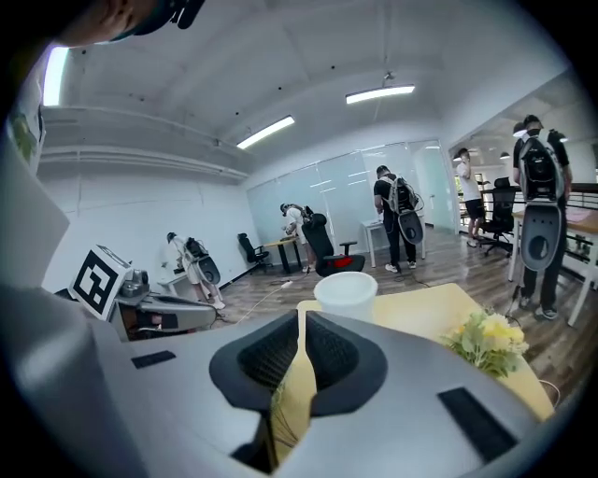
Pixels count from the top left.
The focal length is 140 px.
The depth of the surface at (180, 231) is 2496 mm.
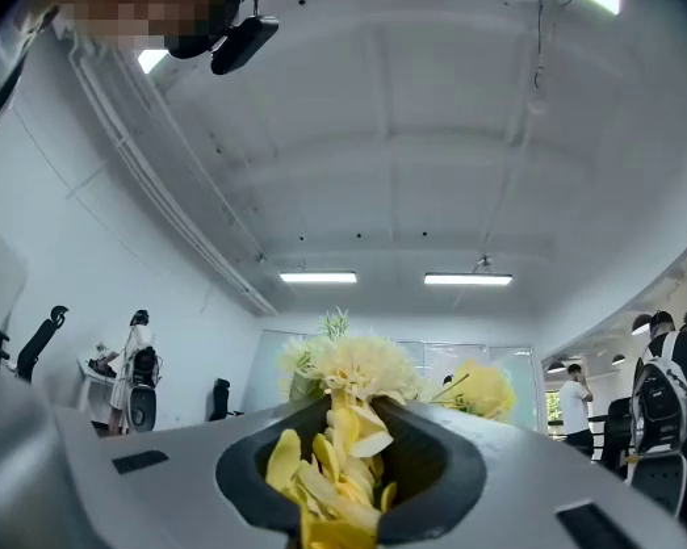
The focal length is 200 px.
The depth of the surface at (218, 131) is 2409 mm.
